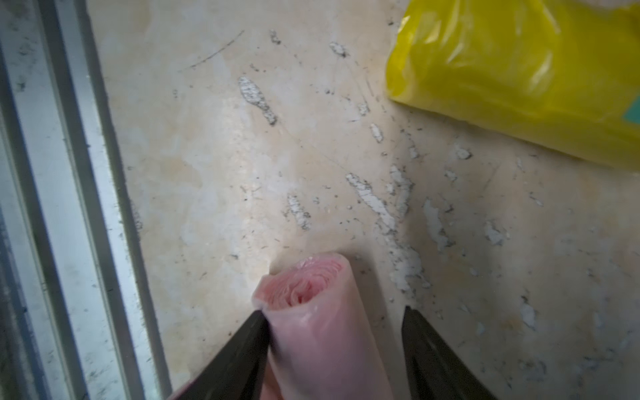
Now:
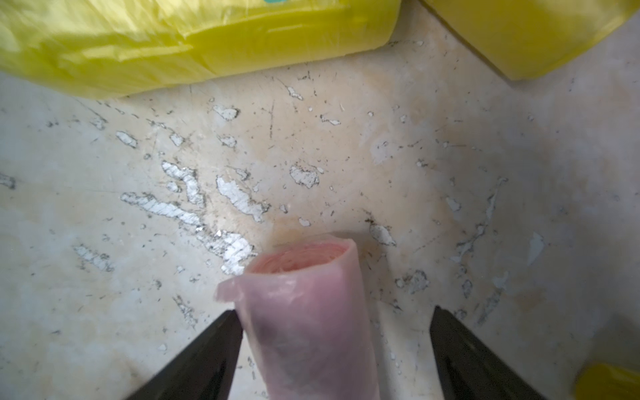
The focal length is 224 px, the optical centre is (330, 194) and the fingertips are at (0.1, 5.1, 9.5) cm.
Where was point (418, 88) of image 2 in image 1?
[617, 210]
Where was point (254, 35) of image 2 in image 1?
[582, 131]
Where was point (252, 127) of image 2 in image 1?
[474, 173]
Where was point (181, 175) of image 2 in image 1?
[400, 182]
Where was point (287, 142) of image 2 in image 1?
[494, 199]
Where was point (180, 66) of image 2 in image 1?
[491, 115]
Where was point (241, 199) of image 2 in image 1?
[435, 226]
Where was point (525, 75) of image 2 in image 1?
out of view
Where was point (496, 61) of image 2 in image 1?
out of view
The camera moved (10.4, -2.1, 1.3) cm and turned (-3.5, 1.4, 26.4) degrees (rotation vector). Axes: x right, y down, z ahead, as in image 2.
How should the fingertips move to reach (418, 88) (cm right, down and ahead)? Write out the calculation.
Match in image 1: (617, 210)
Lens distortion: small
Without the rotation = (617, 210) rotated by (3.5, -1.4, -26.4) degrees = (582, 70)
Shift in x = 582 - 418 = 164 px
Pixels from centre = 582 - 330 = 252 px
Depth = (focal length · move right - pixels from centre · move ahead) / shift = (224 · 10.4 - 252 · 1.3) / 164 = (2329.6 - 327.6) / 164 = 2002 / 164 = 12.2 cm
Right of the camera ≈ 4.8 cm
Down from the camera ≈ -5.4 cm
Offset = (right, down, depth) - fingertips = (4.8, -5.4, 12.2) - (0.1, 5.1, 9.5) = (4.7, -10.5, 2.7) cm
Would the fingertips close on that exact spot? no
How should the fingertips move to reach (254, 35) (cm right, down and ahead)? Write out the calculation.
Match in image 1: (582, 131)
Lens distortion: small
Without the rotation = (582, 131) rotated by (3.5, -1.4, -26.4) degrees = (521, 12)
Shift in x = 521 - 254 = 267 px
Pixels from centre = 521 - 330 = 191 px
Depth = (focal length · move right - pixels from centre · move ahead) / shift = (224 · 10.4 - 191 · 1.3) / 267 = (2329.6 - 248.3) / 267 = 2081.3 / 267 = 7.8 cm
Right of the camera ≈ -2.7 cm
Down from the camera ≈ -5.2 cm
Offset = (right, down, depth) - fingertips = (-2.7, -5.2, 7.8) - (0.1, 5.1, 9.5) = (-2.8, -10.3, -1.7) cm
Would the fingertips close on that exact spot? no
